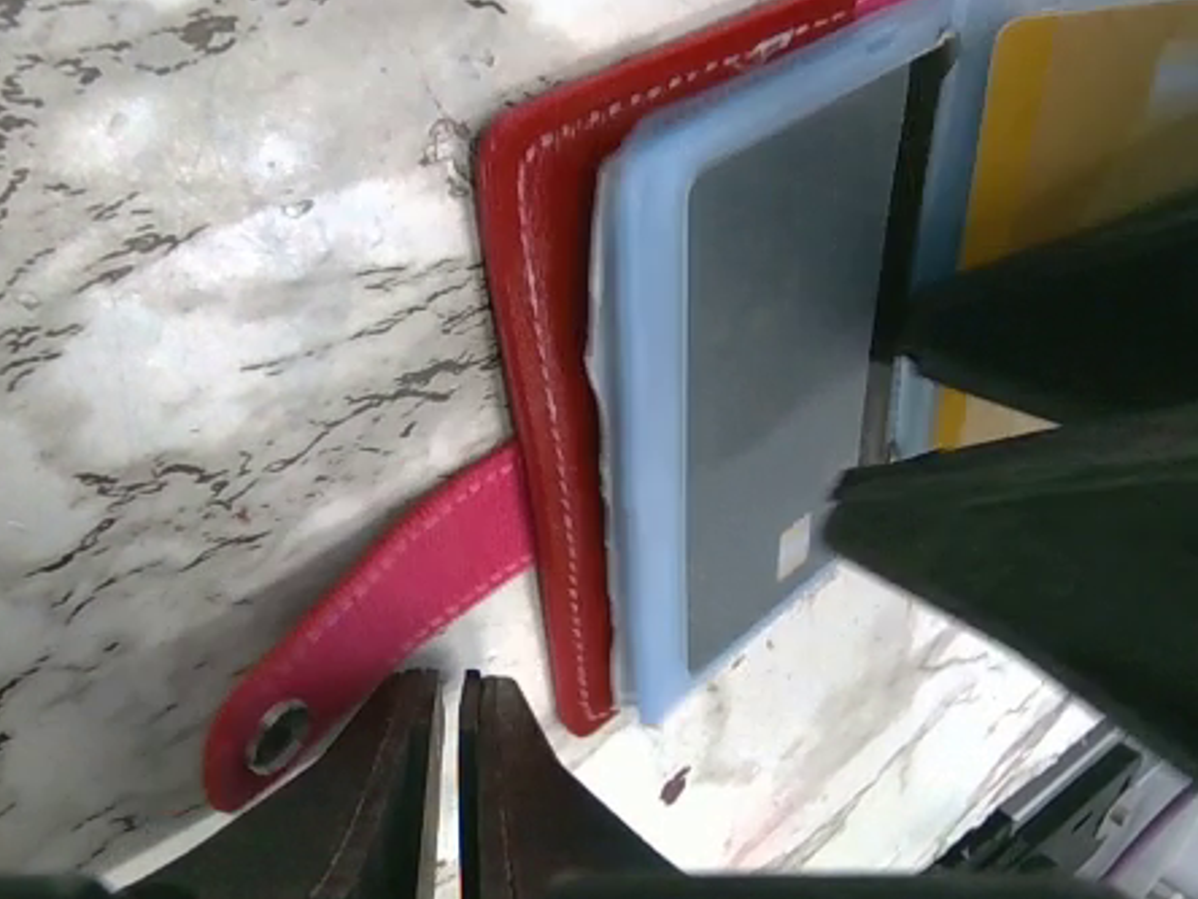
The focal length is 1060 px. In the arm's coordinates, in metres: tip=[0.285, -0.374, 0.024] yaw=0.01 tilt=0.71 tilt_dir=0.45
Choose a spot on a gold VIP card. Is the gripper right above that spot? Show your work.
Gold VIP card: pixel (1123, 106)
Going straight down, the gripper lands at: (451, 696)
Offset right in the picture: about 0.102 m
Offset up in the picture: about 0.070 m
Picture right, in the arm's axes = (cos(yaw), sin(yaw)) = (cos(0.01), sin(0.01)) = (1.000, 0.010)
Picture up, in the arm's axes = (-sin(yaw), cos(yaw)) = (-0.010, 1.000)
Move = offset right * picture right + offset up * picture up = 0.102 * (1.000, 0.010) + 0.070 * (-0.010, 1.000) = (0.101, 0.071) m
New position = tip + move = (0.285, -0.374) + (0.101, 0.071) = (0.386, -0.303) m
Distance to move = sqrt(0.101^2 + 0.071^2) = 0.123 m
Lined up (within 0.02 m)? 0.123 >= 0.02, so no
